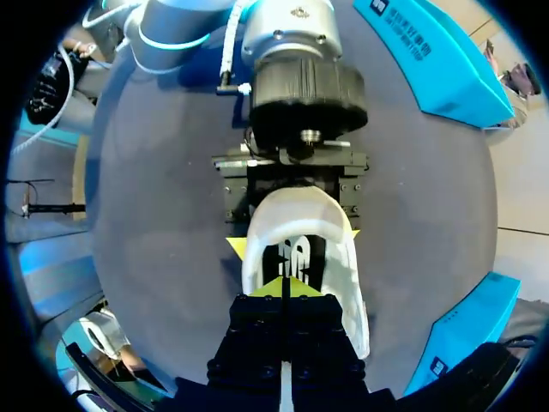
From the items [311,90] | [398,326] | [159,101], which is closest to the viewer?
[311,90]

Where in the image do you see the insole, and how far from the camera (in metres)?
[291, 257], 0.161 metres

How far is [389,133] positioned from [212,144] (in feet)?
0.770

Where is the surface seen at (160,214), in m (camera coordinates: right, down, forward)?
(-0.163, 0.004, 0.194)

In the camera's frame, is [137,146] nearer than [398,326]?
Yes

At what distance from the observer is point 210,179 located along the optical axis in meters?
0.197

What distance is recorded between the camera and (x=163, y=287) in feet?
0.643

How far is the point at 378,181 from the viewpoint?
20.7cm

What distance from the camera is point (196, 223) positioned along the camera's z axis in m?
0.197

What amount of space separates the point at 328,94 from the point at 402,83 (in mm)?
287

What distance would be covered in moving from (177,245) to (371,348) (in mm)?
339

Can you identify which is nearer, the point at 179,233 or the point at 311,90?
the point at 311,90

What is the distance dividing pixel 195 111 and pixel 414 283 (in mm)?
409

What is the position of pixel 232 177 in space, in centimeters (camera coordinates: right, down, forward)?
(-4.4, -2.8, 14.1)

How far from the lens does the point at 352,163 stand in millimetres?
140

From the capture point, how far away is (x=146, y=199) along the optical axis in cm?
19.2

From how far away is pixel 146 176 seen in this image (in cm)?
19.1

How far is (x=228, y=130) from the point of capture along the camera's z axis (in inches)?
7.72
